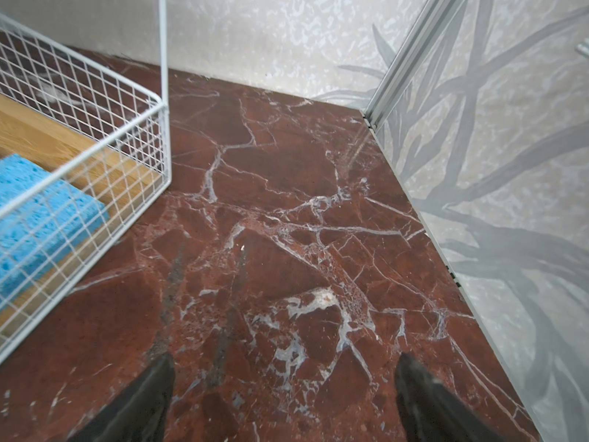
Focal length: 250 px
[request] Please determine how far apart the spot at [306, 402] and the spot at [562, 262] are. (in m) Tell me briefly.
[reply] Looks like 0.304 m.
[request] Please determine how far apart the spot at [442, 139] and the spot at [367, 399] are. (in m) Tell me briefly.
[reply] Looks like 0.372 m.
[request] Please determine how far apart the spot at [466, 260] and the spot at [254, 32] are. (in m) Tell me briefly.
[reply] Looks like 0.445 m.
